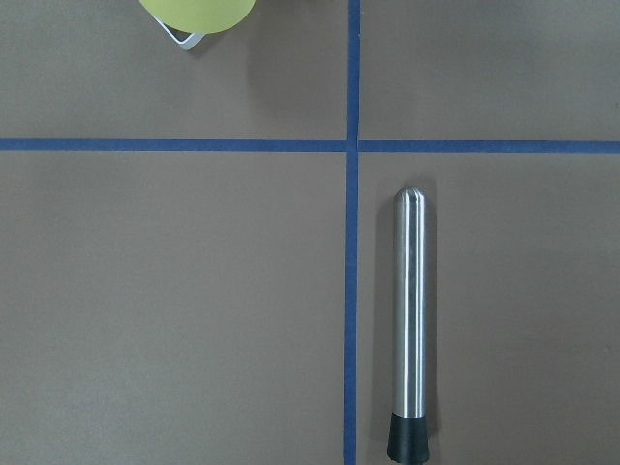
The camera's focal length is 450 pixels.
pixel (537, 184) z-depth: 35.1 centimetres
pixel (291, 206) distance from viewpoint: 35.2 centimetres
measured depth of pixel (20, 212): 35.2 centimetres
pixel (67, 155) camera distance: 34.9 centimetres
pixel (273, 90) depth estimate: 34.6 centimetres
camera-to-pixel (326, 111) distance: 34.7 centimetres
viewer distance to pixel (204, 53): 34.5 centimetres
